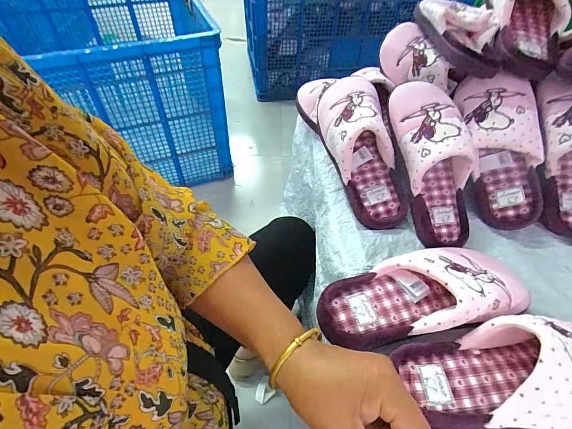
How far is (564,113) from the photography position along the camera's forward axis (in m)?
0.439

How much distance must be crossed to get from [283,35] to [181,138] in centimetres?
72.5

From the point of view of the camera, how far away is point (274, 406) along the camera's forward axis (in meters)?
0.775

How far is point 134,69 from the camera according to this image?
852mm

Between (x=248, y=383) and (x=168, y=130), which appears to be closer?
(x=248, y=383)

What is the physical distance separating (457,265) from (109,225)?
34.9cm

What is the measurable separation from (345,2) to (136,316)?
1642 mm

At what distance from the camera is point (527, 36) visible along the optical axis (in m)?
0.473

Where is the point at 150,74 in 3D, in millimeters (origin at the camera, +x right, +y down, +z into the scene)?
(-365, -378, 882)

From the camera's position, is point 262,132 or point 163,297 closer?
point 163,297

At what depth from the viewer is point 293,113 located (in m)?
1.511

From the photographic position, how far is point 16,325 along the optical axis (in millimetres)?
145

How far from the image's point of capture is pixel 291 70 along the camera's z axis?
62.11 inches

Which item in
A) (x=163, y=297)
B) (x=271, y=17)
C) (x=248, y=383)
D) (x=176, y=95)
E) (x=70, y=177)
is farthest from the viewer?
(x=271, y=17)

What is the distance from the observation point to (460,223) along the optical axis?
44.9cm

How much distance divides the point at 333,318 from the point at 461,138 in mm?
280

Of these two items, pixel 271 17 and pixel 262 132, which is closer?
pixel 271 17

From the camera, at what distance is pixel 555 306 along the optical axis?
397 mm

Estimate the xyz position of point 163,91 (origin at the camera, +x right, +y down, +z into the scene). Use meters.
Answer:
(-0.351, -0.352, 0.940)

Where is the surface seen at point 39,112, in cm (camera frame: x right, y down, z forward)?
(-13.5, -5.6, 17.9)

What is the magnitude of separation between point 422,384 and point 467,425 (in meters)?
0.047

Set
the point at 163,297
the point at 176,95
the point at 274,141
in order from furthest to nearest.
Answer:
the point at 274,141 > the point at 176,95 > the point at 163,297

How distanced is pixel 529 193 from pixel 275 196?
2.776 feet
